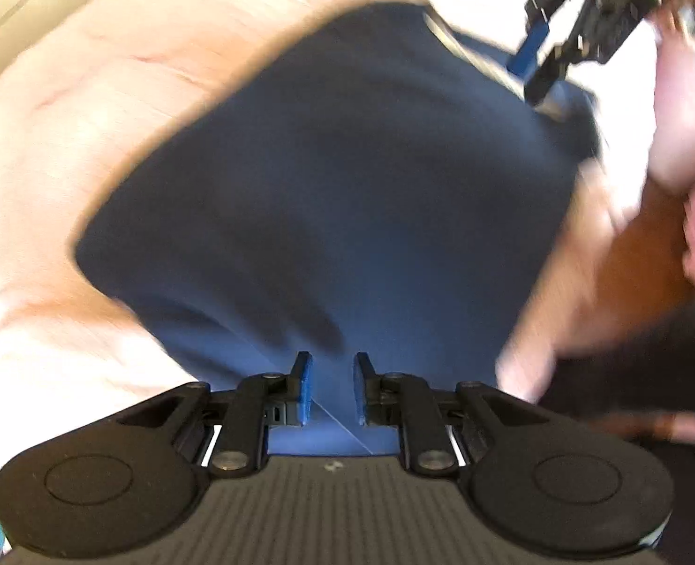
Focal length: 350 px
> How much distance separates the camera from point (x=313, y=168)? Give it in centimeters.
approximately 25.9 cm
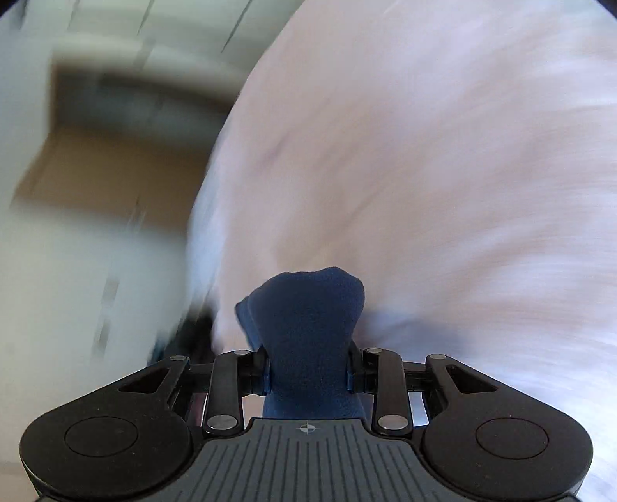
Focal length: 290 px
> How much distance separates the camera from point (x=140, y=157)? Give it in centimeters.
approximately 209.7 cm
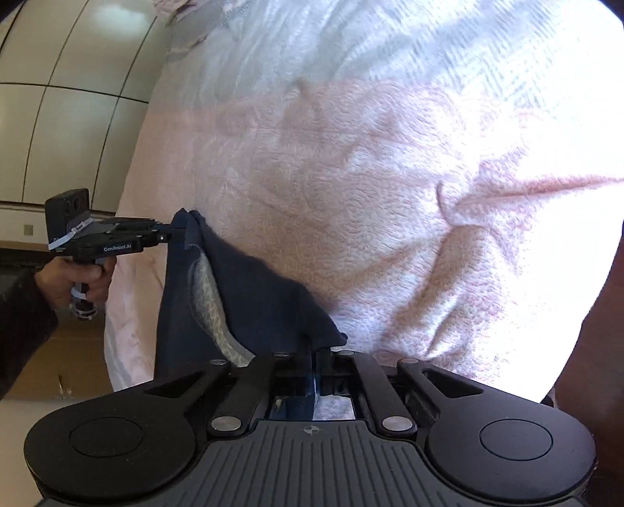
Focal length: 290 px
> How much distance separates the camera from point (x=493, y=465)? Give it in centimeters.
approximately 4.1 cm
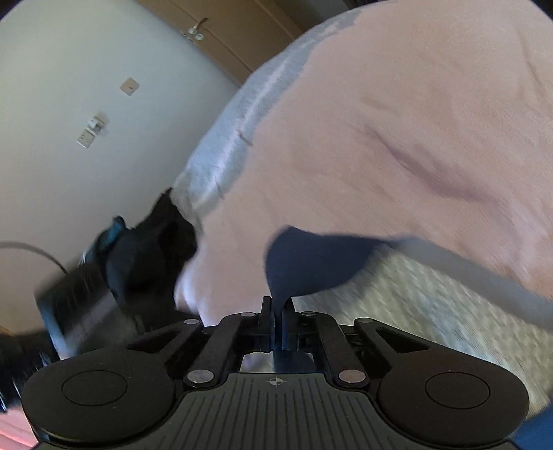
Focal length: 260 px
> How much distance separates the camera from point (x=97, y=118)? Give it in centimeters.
approximately 113.3 cm
